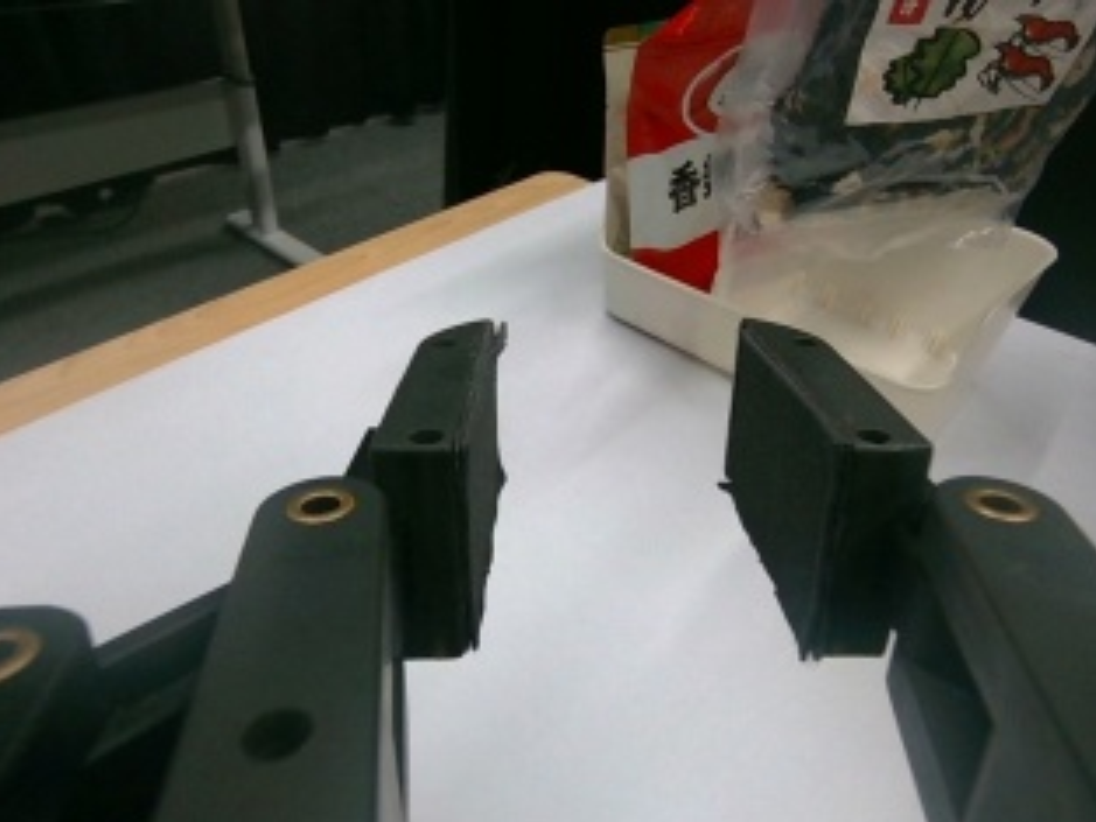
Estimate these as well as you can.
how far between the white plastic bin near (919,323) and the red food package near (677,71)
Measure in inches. 9.0
